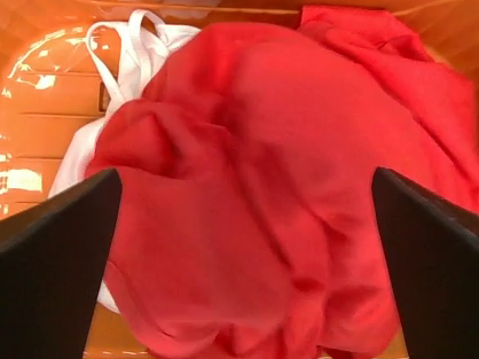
> Suppose the robot wants the white garment at pixel (144,49) to leave its view as fast as possible. Should it rotate the camera right or left?
right
> In a horizontally flipped print of this photo, which half, right or left, should you tell a friend to check for the part of the white garment at pixel (144,49)?
right
